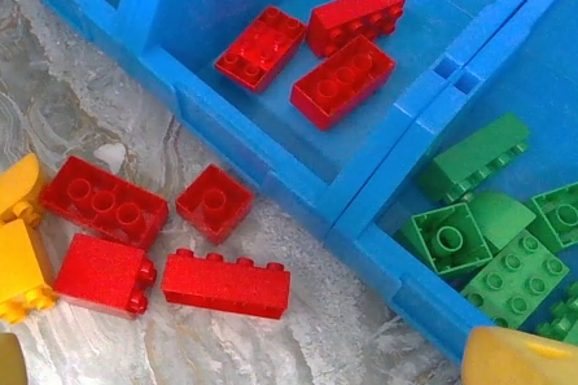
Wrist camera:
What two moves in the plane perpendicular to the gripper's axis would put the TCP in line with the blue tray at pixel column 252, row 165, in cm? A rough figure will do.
1 centimetre to the right, then 5 centimetres down

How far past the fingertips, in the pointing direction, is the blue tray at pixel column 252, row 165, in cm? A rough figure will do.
18 centimetres

